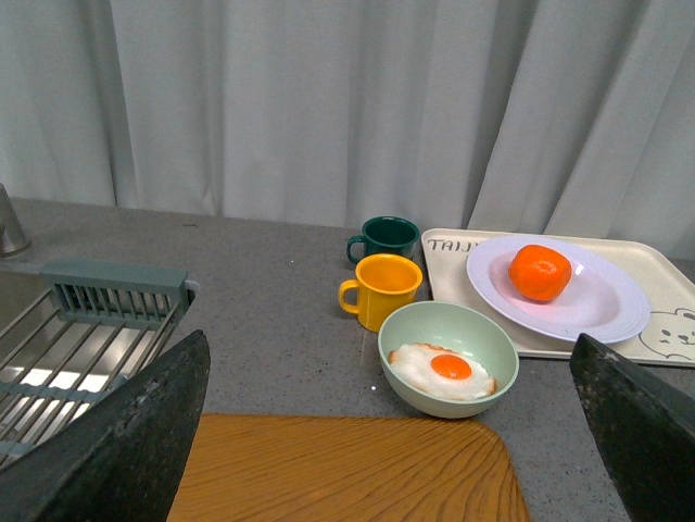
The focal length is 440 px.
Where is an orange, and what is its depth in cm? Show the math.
Position in the image: (540, 272)
Endpoints: (514, 256), (564, 290)
Size in pixels = √((564 - 514)² + (290 - 256)²) = 60 px
Physical size ≈ 7.3 cm
Distance = focal length · physical size / size in pixels = 440 · 7.3 / 60 = 53.5 cm
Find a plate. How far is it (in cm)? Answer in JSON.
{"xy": [603, 314], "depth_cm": 55.8}
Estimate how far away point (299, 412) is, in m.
0.410
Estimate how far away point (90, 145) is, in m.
0.685
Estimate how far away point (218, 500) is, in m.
0.326
